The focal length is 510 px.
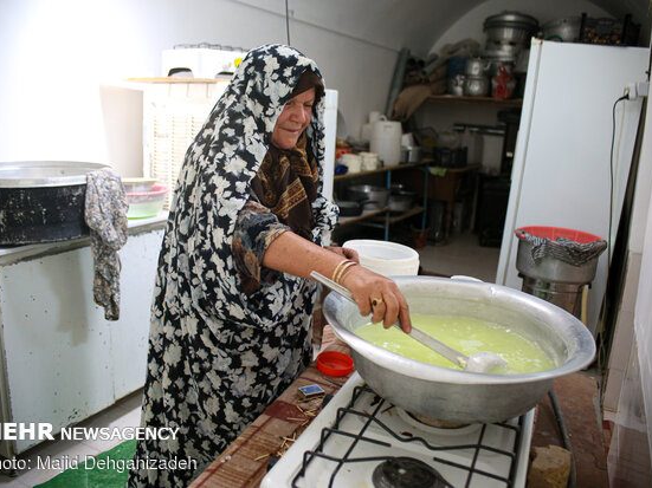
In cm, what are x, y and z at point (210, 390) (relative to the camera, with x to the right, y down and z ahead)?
(-33, 41, 144)

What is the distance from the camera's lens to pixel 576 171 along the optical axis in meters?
3.67

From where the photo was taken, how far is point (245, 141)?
1.25 metres

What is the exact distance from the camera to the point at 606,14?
6833 millimetres

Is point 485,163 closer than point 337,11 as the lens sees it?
No

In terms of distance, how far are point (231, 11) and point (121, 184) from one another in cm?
206

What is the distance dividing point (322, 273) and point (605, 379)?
2959mm

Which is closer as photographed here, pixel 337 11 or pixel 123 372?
pixel 123 372

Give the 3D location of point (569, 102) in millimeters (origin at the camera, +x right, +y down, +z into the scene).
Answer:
(1706, -994, 3586)

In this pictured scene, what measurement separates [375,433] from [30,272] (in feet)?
6.13

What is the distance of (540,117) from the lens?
12.1 ft

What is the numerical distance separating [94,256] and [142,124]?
1273mm

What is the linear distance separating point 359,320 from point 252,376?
0.42 m

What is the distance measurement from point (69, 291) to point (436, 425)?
78.6 inches

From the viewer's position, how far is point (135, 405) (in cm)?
286

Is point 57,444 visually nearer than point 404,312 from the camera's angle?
No

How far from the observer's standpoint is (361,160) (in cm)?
511

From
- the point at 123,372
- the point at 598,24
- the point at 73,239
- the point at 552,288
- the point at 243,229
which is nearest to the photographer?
the point at 243,229

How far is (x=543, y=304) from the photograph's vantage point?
3.73 feet

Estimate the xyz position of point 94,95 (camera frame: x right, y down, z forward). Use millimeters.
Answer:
(-1336, -859, 2943)

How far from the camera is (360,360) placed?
37.4 inches

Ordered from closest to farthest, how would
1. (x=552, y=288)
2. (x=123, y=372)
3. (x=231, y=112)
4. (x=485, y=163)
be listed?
(x=231, y=112)
(x=123, y=372)
(x=552, y=288)
(x=485, y=163)

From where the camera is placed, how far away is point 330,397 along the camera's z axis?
3.73 ft
